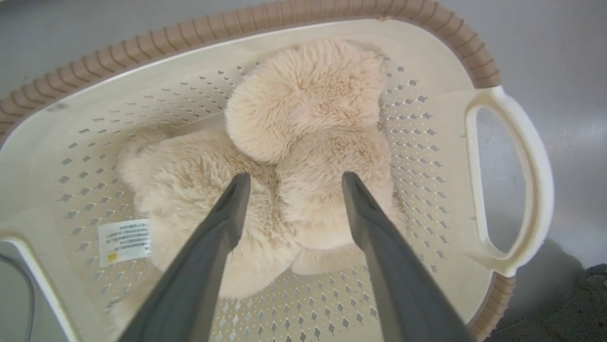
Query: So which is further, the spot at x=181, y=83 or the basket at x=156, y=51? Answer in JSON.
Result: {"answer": "spot at x=181, y=83"}
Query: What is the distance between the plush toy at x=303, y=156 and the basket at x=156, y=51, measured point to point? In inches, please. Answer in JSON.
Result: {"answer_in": 4.1}
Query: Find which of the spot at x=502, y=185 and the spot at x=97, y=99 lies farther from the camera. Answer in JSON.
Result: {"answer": "spot at x=502, y=185"}
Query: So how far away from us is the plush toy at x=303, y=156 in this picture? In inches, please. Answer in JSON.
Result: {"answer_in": 6.4}
